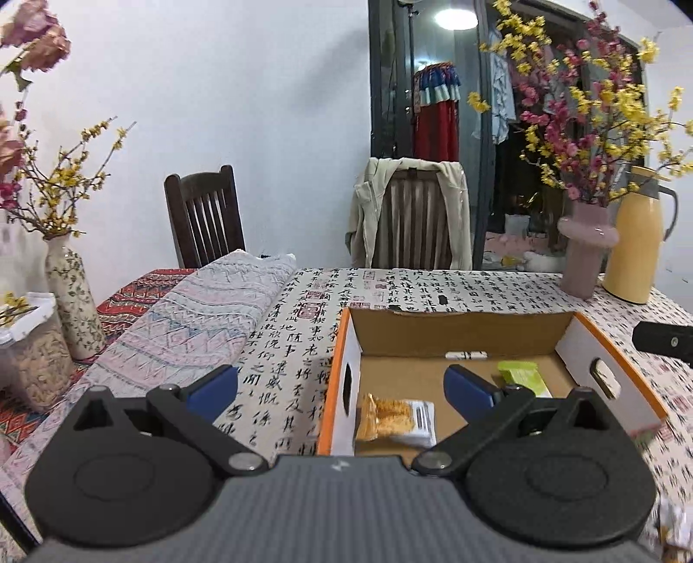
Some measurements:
Operator: Can you tell how far the golden snack pack located at (396,418) is from the camera?
Robot: ~28.3 cm.
Operator: What is the true 3D distance from the patterned vase located at (72,299) to the spot at (410,290)?
Robot: ~57.8 cm.
Operator: how far between the spot at (269,20) and the golden snack pack located at (396,418)
Robot: ~204.2 cm.
Operator: So how far is the spot at (275,319) from the spot at (462,289)?
Robot: ~36.2 cm.
Operator: Tell me how far into the scene the spot at (69,237) sits, measured from the camera.
Robot: ~34.6 cm.
Operator: is the spot at (269,20) nearer to camera compared to the patterned vase located at (72,299)
Write 1 for yes and 0 for no.
Robot: 0
